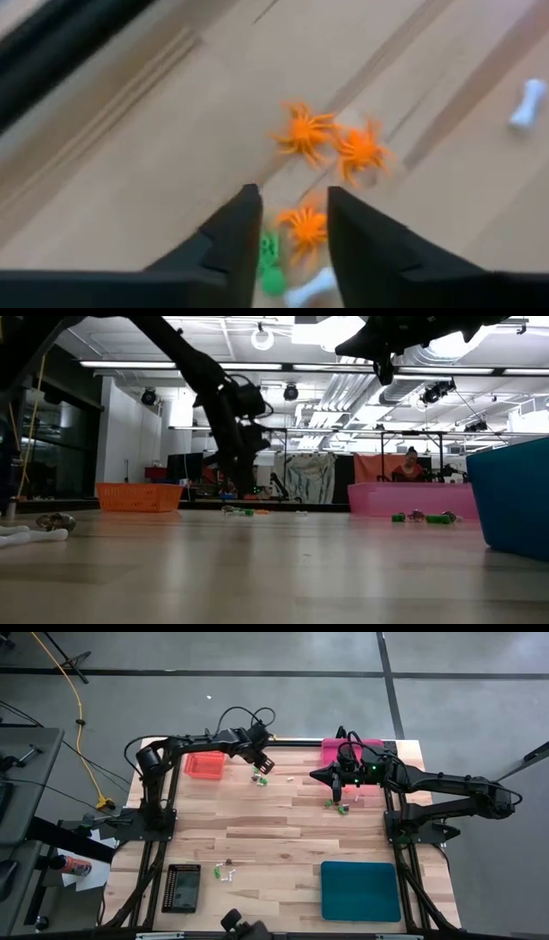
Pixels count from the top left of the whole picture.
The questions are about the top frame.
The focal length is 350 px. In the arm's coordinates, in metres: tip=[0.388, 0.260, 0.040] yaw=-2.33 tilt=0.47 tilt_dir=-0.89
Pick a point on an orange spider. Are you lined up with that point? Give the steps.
Orange spider: pixel (303, 224)
Going straight down, the gripper lands at: (283, 199)
Offset right in the picture ≈ 0.008 m
Offset up in the picture ≈ -0.010 m
Picture right, in the arm's axes = (cos(yaw), sin(yaw)) = (cos(-2.33), sin(-2.33)) = (-0.688, -0.725)
Picture up, in the arm's axes = (-sin(yaw), cos(yaw)) = (0.725, -0.688)
Move = offset right × picture right + offset up × picture up = 0.008 × (-0.688, -0.725) + (-0.010) × (0.725, -0.688) = (-0.013, 0.001) m
New position = tip + move = (0.388, 0.260) + (-0.013, 0.001) = (0.375, 0.261) m
Length of the move = √((-0.013)² + 0.001²) = 0.013 m
Lined up (within 0.02 m)? 0.013 < 0.02, so yes
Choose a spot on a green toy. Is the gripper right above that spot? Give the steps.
Green toy: pixel (269, 259)
Going straight down, the gripper lands at: (283, 199)
Offset right in the picture ≈ -0.006 m
Offset up in the picture ≈ -0.025 m
Picture right, in the arm's axes = (cos(yaw), sin(yaw)) = (cos(-2.33), sin(-2.33)) = (-0.688, -0.725)
Picture up, in the arm's axes = (-sin(yaw), cos(yaw)) = (0.725, -0.688)
Move = offset right × picture right + offset up × picture up = -0.006 × (-0.688, -0.725) + (-0.025) × (0.725, -0.688) = (-0.014, 0.022) m
New position = tip + move = (0.388, 0.260) + (-0.014, 0.022) = (0.374, 0.282) m
Length of the move = √((-0.014)² + 0.022²) = 0.026 m
Lined up (within 0.02 m)? 0.026 ≥ 0.02, so no
